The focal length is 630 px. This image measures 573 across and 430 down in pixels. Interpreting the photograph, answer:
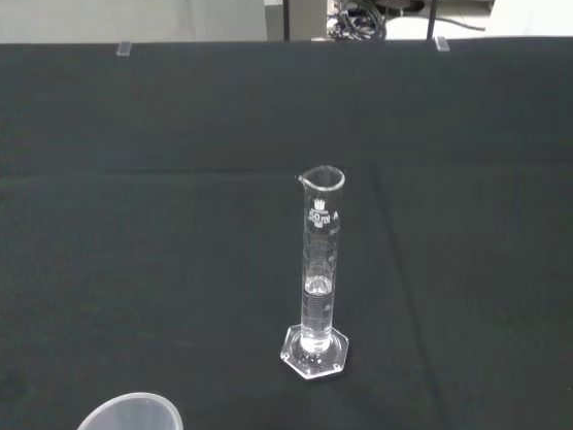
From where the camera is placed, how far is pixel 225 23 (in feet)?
6.248

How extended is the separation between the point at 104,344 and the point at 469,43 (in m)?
0.750

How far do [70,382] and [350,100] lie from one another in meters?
0.532

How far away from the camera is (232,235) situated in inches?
26.51

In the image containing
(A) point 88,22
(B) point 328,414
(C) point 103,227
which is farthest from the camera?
(A) point 88,22

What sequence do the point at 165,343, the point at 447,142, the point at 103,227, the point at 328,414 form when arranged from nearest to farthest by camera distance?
1. the point at 328,414
2. the point at 165,343
3. the point at 103,227
4. the point at 447,142

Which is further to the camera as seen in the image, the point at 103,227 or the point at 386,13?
the point at 386,13

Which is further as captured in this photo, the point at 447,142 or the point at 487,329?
the point at 447,142

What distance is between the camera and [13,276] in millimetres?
627

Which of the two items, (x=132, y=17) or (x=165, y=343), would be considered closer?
(x=165, y=343)

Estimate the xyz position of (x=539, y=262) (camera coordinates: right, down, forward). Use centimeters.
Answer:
(26.0, 4.9, 64.7)

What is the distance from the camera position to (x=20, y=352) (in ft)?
1.840

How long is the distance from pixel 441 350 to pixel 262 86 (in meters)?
0.495

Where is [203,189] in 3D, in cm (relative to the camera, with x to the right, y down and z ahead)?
(-9.6, -3.0, 73.2)

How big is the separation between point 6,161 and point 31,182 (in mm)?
56

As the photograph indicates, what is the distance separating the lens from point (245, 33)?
1.969m

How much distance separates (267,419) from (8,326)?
25.6 centimetres

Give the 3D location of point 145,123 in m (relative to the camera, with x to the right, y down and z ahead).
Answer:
(-0.185, -0.121, 0.834)

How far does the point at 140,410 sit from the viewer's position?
15.09 inches

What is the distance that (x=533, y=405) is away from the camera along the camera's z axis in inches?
20.56

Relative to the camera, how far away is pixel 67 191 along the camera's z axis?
727 mm

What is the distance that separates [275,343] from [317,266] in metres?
0.126

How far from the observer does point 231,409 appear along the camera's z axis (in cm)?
51.8
